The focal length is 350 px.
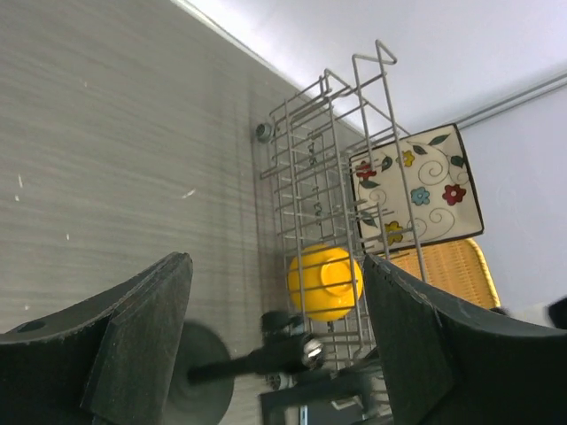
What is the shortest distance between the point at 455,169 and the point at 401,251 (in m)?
0.172

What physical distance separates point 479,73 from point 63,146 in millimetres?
864

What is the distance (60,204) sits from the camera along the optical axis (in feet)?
1.150

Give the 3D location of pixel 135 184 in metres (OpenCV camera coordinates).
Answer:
(-0.180, -0.036, 0.418)

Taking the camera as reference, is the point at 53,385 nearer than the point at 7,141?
Yes

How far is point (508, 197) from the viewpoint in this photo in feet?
2.794

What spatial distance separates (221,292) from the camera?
0.460 m

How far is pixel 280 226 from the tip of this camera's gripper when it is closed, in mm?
436

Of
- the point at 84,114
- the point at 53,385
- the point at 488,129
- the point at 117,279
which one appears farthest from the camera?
the point at 488,129

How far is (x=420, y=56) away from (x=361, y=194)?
34.2 centimetres

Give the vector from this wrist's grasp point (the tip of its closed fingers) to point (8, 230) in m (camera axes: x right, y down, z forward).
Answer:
(-0.248, -0.003, 0.163)

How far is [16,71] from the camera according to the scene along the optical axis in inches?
14.09

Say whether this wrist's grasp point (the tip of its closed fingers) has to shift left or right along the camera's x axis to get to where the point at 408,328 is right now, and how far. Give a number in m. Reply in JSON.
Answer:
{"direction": "right", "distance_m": 0.038}

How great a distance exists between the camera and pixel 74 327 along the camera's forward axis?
68mm

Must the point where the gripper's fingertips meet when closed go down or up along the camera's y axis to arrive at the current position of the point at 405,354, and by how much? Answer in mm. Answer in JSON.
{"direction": "down", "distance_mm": 22}

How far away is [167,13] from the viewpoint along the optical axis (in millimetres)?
544

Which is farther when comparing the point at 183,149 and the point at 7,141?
the point at 183,149

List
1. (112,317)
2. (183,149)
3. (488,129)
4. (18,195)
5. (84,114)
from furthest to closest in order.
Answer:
(488,129) → (183,149) → (84,114) → (18,195) → (112,317)

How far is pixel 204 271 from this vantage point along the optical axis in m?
0.452

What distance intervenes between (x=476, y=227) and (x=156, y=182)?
1.635 ft

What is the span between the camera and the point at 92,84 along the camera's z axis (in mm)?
416

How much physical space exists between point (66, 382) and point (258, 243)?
18.70 inches

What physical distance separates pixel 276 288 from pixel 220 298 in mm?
108

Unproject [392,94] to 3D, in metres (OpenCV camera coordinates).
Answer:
(0.271, -0.301, 0.869)

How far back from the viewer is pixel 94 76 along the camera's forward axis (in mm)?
420

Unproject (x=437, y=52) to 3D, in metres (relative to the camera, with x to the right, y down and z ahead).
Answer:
(0.332, -0.351, 0.747)

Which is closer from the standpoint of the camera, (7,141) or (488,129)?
(7,141)
